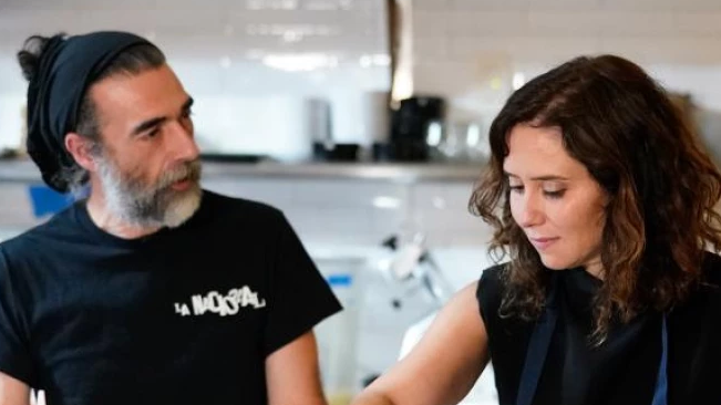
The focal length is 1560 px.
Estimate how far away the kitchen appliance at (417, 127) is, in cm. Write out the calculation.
Opposite edges: (417, 95), (417, 161)
True size ≈ 17.2 cm
Size in the image = 161 − 95 = 66 px
Depth = focal length × true size ÷ size in the image = 1560 × 17.2 ÷ 66 = 406.5 cm
